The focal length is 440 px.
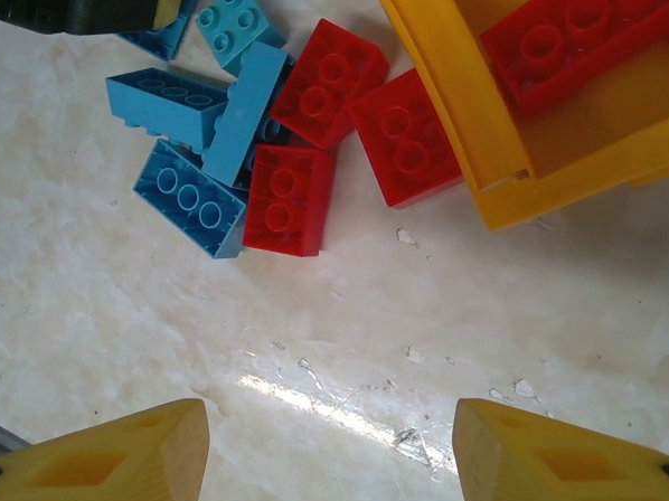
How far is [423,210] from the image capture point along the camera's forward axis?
0.20 m

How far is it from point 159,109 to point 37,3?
0.06m

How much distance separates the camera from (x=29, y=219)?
29.1 centimetres

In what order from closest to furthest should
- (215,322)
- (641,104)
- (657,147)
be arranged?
(657,147) < (641,104) < (215,322)

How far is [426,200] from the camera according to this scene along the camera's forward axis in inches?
7.83

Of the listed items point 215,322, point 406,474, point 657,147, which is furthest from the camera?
point 215,322

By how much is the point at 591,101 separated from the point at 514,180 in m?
0.06

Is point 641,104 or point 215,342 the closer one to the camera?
point 641,104

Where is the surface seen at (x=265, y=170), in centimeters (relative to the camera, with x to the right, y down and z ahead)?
(-3.2, -3.7, 20.3)

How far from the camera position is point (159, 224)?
0.25 meters

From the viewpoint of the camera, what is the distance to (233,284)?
9.26 inches

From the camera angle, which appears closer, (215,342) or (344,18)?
(344,18)

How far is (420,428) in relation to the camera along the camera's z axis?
0.20 m

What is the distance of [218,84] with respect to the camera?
237mm

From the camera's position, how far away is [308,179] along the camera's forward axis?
0.652 feet

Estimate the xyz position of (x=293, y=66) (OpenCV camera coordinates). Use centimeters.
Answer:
(-1.8, -8.3, 19.7)

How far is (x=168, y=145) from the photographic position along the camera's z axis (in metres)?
0.22

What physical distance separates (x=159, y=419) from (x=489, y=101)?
136 mm

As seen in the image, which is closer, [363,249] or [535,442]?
[535,442]

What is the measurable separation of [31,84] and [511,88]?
0.987ft

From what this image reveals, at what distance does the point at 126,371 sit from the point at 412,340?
175mm

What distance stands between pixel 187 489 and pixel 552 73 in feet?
0.56

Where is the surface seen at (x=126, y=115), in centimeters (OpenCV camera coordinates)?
(-10.5, -6.8, 22.1)
